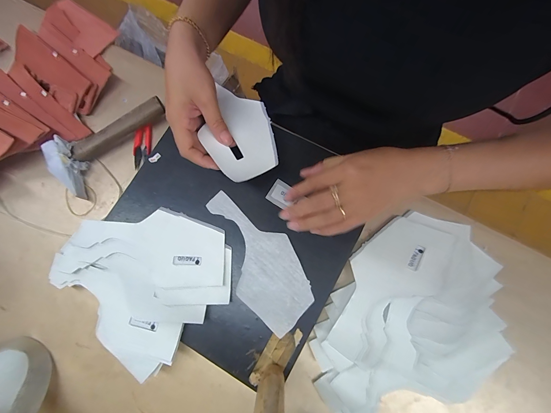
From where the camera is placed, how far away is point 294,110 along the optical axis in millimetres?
405

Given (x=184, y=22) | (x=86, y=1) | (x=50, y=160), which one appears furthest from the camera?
(x=86, y=1)

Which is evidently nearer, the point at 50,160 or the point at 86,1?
the point at 50,160

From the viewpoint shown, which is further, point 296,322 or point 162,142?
point 162,142

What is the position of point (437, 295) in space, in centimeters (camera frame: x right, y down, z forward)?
(19.0, 10.5, 31.4)

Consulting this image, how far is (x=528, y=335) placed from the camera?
0.339 metres

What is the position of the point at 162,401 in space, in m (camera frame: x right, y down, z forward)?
(-0.141, 0.244, 0.320)

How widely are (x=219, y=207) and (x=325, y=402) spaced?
272 mm

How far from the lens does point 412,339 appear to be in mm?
301

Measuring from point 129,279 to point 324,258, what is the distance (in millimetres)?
242

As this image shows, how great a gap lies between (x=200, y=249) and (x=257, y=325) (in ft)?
0.387

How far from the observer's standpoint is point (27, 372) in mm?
295

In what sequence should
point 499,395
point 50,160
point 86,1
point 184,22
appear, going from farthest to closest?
point 86,1 > point 50,160 > point 499,395 > point 184,22

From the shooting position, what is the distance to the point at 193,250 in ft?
1.085

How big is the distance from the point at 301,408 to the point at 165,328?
0.196 m

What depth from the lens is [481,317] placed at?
305 mm

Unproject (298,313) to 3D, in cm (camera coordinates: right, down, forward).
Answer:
(2.7, 13.1, 31.9)

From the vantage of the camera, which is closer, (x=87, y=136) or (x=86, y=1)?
(x=87, y=136)

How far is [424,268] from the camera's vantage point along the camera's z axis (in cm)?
32.7

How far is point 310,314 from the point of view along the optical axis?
0.320 meters

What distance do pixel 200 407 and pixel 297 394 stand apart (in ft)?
0.400

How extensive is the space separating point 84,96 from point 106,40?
0.117 m

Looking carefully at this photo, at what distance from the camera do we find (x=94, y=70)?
40.0cm
